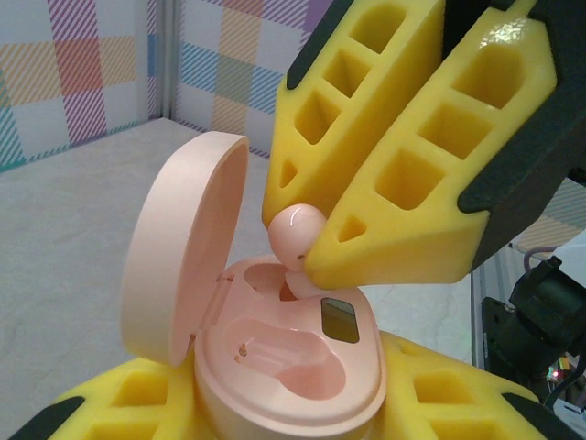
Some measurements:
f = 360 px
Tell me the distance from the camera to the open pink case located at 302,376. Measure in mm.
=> 70
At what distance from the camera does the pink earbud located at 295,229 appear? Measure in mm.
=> 80
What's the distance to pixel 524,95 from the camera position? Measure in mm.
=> 60
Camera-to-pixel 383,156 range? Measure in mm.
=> 72
